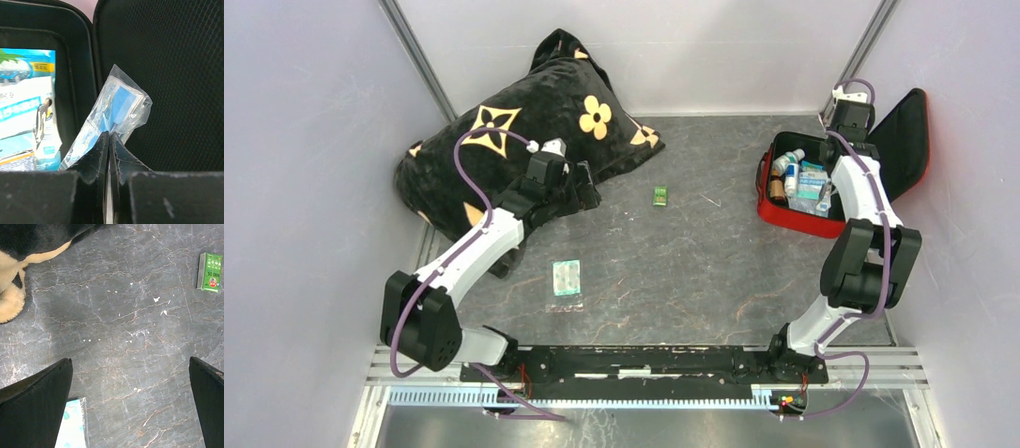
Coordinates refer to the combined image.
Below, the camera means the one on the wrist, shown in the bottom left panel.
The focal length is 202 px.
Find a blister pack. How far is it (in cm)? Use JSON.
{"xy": [71, 424], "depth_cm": 27.9}
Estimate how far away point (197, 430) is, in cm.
36.8
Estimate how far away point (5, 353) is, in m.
0.244
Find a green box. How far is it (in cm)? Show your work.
Location: (209, 272)
Opposite edges: (207, 290), (211, 253)
Size in pixels = sqrt((211 - 207)^2 + (290 - 253)^2) = 37 px
Actual size: about 5.8 cm
Distance = focal length * actual size / size in pixels = 202 * 5.8 / 37 = 31.7 cm
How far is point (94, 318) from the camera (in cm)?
27.9
